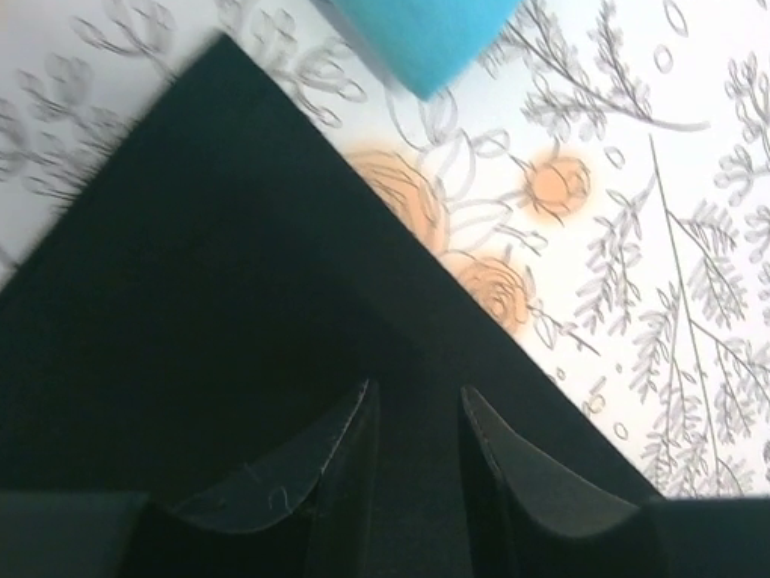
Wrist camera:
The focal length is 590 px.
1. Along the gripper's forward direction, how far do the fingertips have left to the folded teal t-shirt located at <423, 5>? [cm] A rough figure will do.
about 4 cm
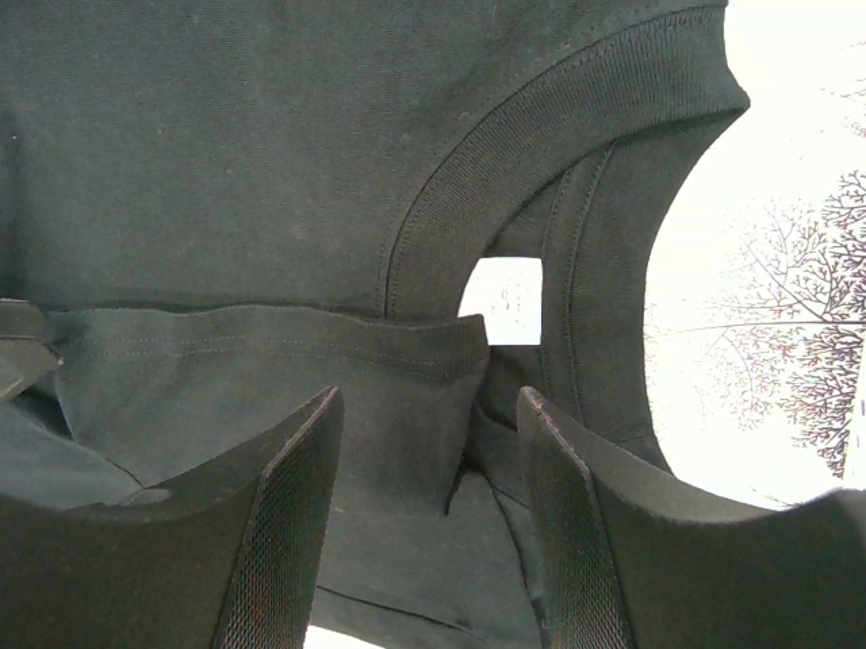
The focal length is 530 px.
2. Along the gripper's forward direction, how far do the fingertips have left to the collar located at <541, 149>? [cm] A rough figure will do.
about 6 cm
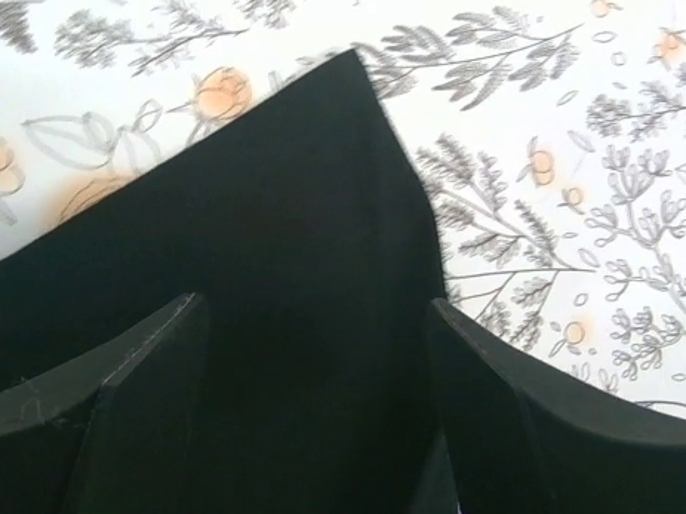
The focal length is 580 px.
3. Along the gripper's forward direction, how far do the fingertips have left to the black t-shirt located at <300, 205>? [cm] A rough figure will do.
about 5 cm
